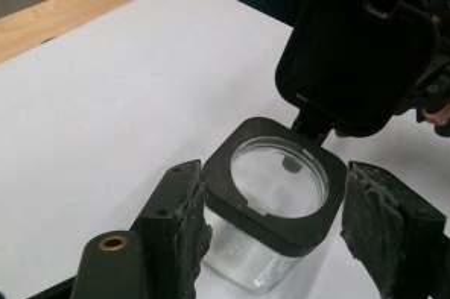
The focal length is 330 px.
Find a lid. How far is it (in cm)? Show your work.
Location: (356, 56)
Opposite edges: (292, 35), (412, 86)
Span in the image = √((412 − 292)² + (86 − 35)²) = 130 px
True span ≈ 7.3 cm
Distance from the camera = focal length × true span ÷ span in the image = 330 × 7.3 ÷ 130 = 18.5 cm
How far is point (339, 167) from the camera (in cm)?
19.7
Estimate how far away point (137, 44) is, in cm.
35.9
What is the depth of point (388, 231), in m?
0.081
